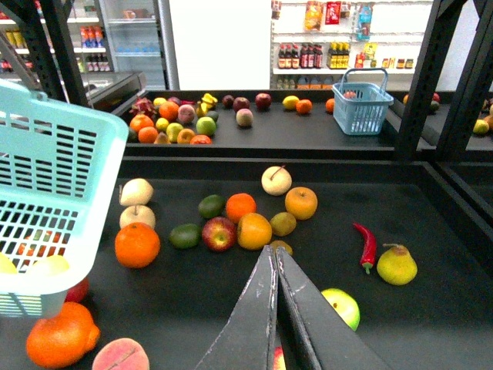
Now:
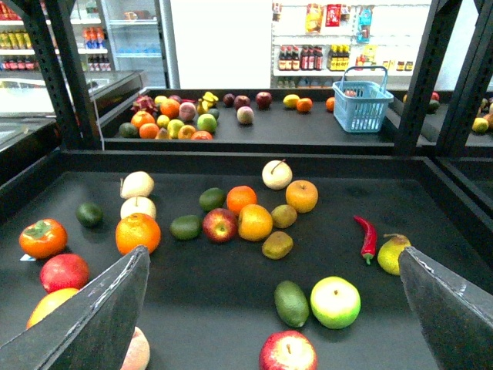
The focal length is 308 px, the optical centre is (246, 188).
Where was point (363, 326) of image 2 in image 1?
[363, 338]
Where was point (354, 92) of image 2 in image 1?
[354, 93]
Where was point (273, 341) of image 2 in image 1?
[274, 358]
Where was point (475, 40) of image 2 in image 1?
[476, 45]
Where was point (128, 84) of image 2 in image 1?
[126, 86]
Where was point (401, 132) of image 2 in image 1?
[401, 137]
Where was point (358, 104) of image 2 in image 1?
[358, 106]
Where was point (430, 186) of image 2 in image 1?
[429, 192]
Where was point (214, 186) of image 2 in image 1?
[213, 192]
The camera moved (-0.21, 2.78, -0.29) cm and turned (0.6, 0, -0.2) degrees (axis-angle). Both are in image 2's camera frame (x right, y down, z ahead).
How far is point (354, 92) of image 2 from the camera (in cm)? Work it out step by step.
In image 1: (354, 93)
Lens distortion: small
Without the rotation = (354, 93) rotated by (-0.6, 0, 0.2) degrees = (354, 97)
Disparity in y = 97 - 92 = 5 px, too small to triangulate
Depth by eye ≈ 156.6 cm
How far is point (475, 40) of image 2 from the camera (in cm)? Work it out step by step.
In image 1: (476, 45)
Lens distortion: small
Without the rotation = (476, 45) rotated by (-0.6, 0, 0.2) degrees = (475, 50)
Disparity in y = 50 - 40 = 10 px
Pixels from centre = 50 - 188 = -138 px
Depth = (focal length × move down - pixels from centre × move ahead) / disparity = (308 × 2.78 - (-138) × (-0.29)) / 10 = (856.24 - 40.02) / 10 = 816.22 / 10 = 81.6 cm
